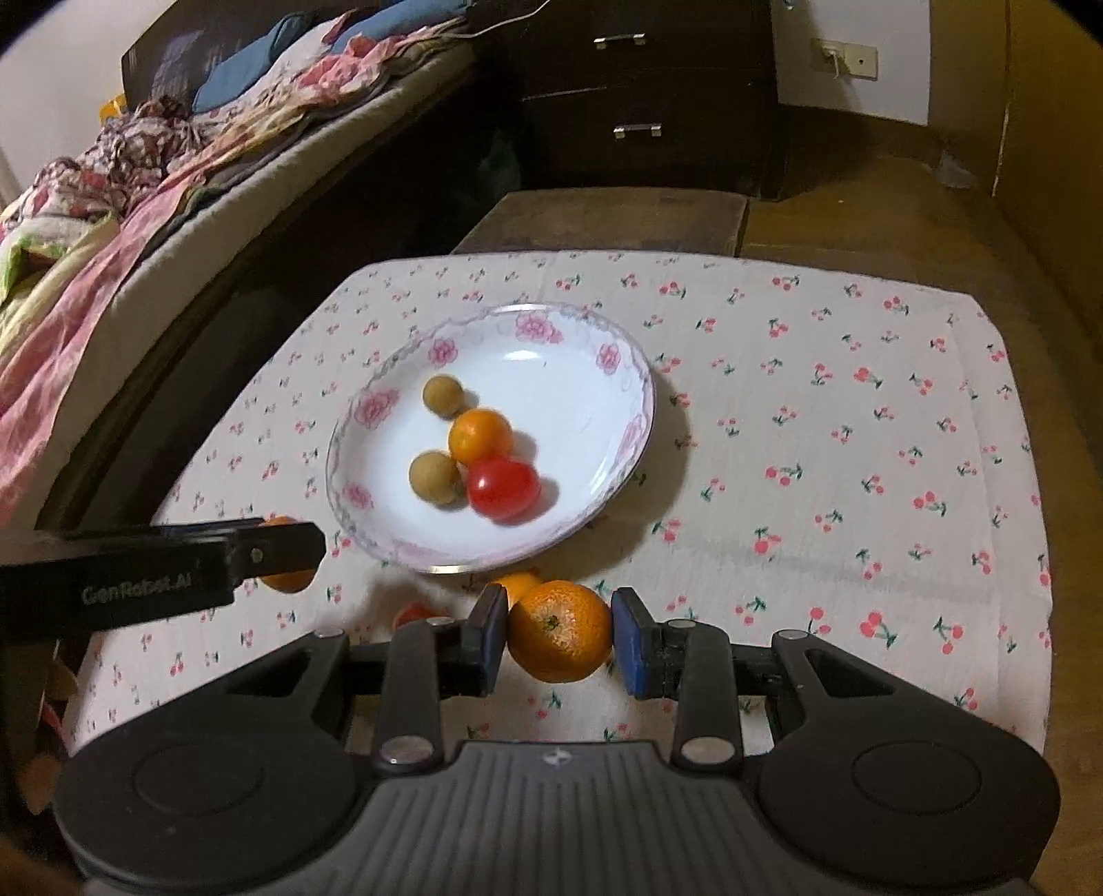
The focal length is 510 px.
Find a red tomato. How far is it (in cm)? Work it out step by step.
Pixel: (503, 486)
Endpoints: (467, 495), (539, 477)
Apparent size = sqrt((539 - 467)^2 + (495 - 477)^2) = 74 px
Actual size: about 3.5 cm
Distance from the camera = focal length * actual size / apparent size = 510 * 3.5 / 74 = 24.1 cm
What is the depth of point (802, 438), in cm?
24.9
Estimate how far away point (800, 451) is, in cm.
24.6
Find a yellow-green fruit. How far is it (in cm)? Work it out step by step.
Pixel: (434, 474)
Endpoints: (426, 452), (443, 505)
Apparent size = sqrt((443 - 426)^2 + (505 - 452)^2) = 56 px
Actual size: about 2.9 cm
Distance from the camera = focal length * actual size / apparent size = 510 * 2.9 / 56 = 26.4 cm
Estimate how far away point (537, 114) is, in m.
0.84
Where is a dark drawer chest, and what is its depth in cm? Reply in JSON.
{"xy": [629, 92], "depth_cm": 76.4}
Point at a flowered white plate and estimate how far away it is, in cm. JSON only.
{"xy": [564, 374], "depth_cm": 30.5}
